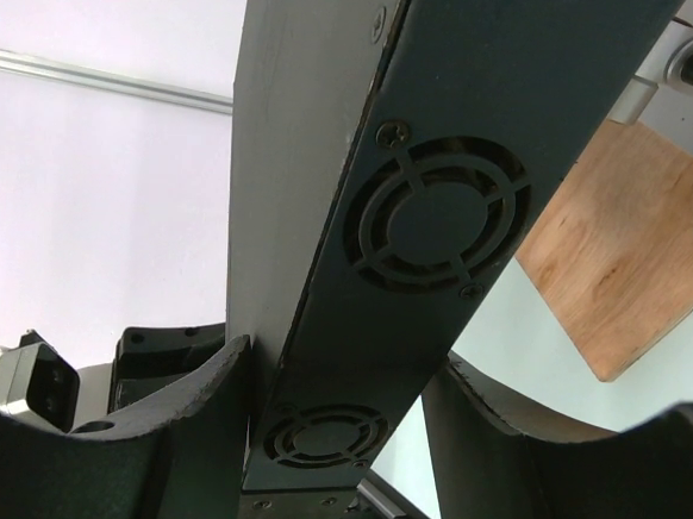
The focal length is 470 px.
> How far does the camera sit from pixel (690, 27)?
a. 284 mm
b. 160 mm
a
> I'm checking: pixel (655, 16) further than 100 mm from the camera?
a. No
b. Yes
a
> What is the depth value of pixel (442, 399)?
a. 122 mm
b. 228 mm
a
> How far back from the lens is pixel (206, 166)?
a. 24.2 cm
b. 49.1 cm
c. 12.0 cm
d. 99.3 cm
d
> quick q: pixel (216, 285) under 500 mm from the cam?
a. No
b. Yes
a
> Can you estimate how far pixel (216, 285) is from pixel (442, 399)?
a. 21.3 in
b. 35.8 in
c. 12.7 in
b
